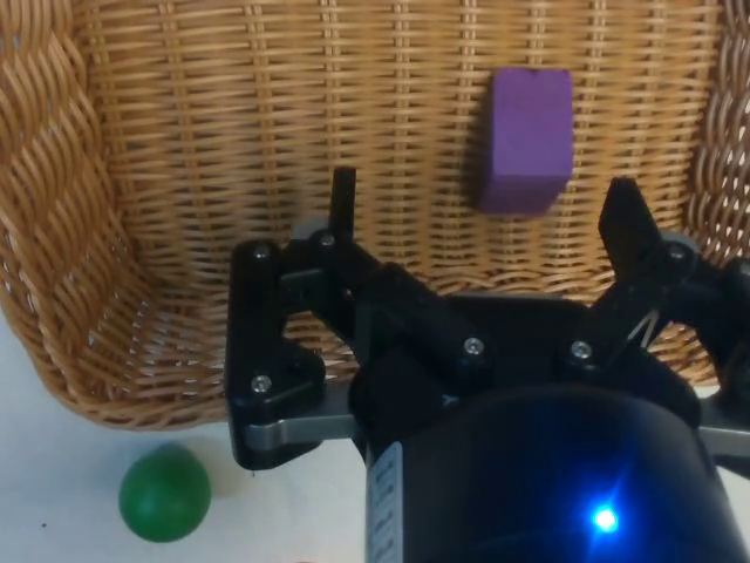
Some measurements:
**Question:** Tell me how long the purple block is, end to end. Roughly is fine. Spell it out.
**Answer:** two inches

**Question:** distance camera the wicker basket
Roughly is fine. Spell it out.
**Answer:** eleven inches

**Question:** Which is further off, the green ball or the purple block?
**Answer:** the green ball

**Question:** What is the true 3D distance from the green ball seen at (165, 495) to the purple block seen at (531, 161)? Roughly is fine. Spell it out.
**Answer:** nine inches

